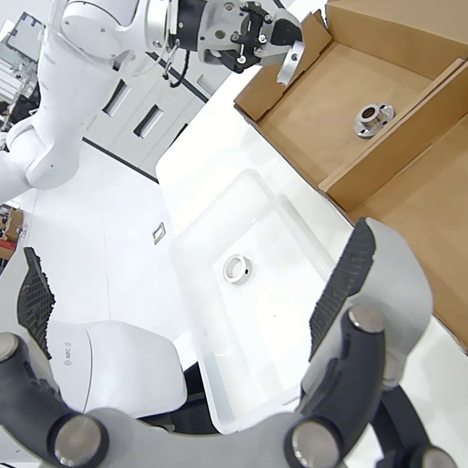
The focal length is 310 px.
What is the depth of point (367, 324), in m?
0.072
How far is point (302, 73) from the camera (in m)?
0.593
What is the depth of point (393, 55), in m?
0.442
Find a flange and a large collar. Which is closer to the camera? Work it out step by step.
Flange: pixel (373, 119), depth ≈ 42.5 cm
Large collar: pixel (290, 62), depth ≈ 35.8 cm
Depths: 35.8 < 42.5
Closer: large collar
